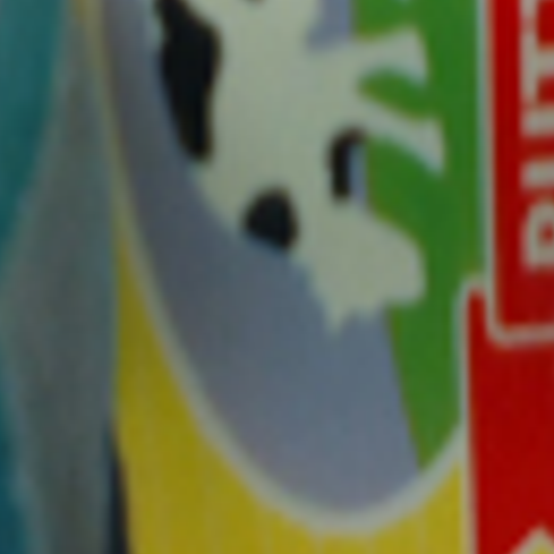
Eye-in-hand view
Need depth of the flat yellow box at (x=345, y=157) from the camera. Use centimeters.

7.5cm.

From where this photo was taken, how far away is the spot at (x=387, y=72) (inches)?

2.9in.

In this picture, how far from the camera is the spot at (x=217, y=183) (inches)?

3.0in.

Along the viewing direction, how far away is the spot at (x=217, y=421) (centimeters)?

8.2cm.

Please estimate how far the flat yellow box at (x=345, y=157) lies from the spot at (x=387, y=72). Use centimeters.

0.6cm.

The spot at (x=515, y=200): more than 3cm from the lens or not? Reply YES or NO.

YES.

